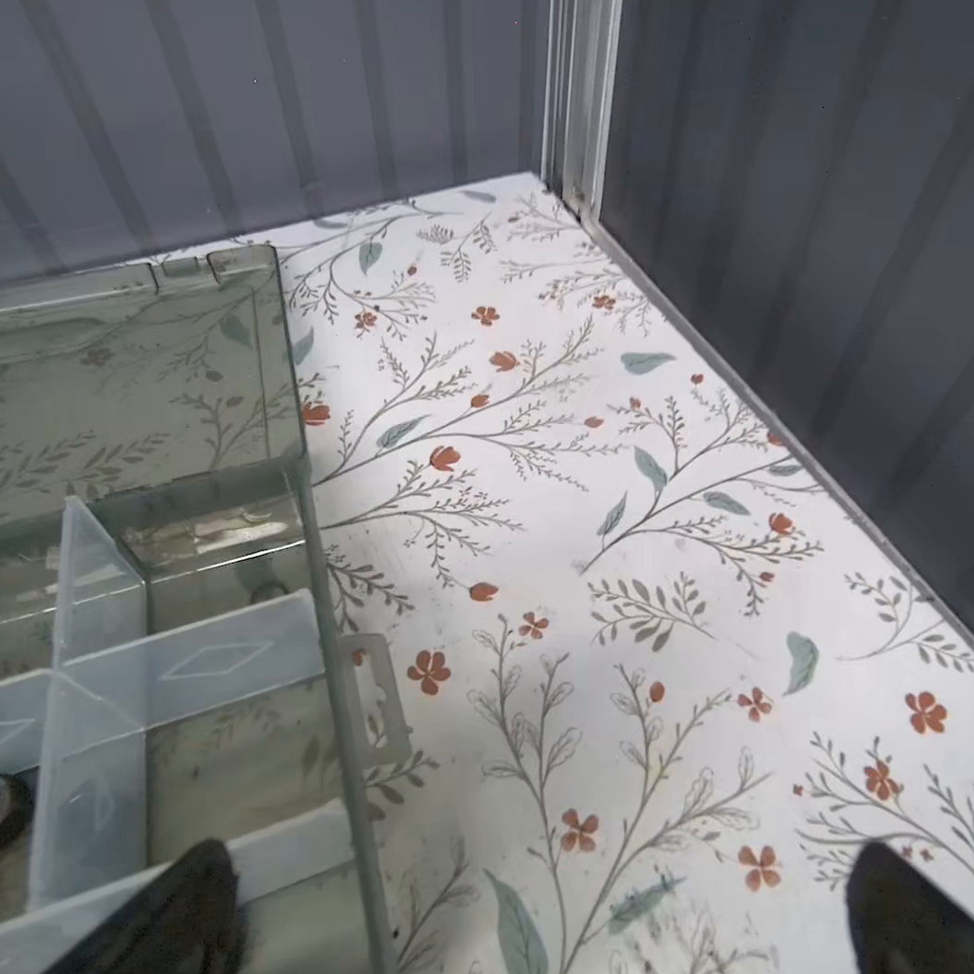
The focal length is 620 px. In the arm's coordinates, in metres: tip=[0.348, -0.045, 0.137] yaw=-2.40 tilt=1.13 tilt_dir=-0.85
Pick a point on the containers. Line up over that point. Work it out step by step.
Containers: pixel (208, 656)
Going straight down, the gripper lands at: (519, 957)
Offset right in the picture ≈ -0.105 m
Offset up in the picture ≈ 0.075 m
Picture right, in the arm's axes = (cos(yaw), sin(yaw)) = (cos(-2.40), sin(-2.40)) = (-0.737, -0.675)
Picture up, in the arm's axes = (-sin(yaw), cos(yaw)) = (0.675, -0.737)
Move = offset right × picture right + offset up × picture up = -0.105 × (-0.737, -0.675) + 0.075 × (0.675, -0.737) = (0.128, 0.016) m
New position = tip + move = (0.348, -0.045) + (0.128, 0.016) = (0.476, -0.029) m
Length of the move = √(0.128² + 0.016²) = 0.129 m
Lined up already (within 0.02 m)? 0.129 ≥ 0.02, so no
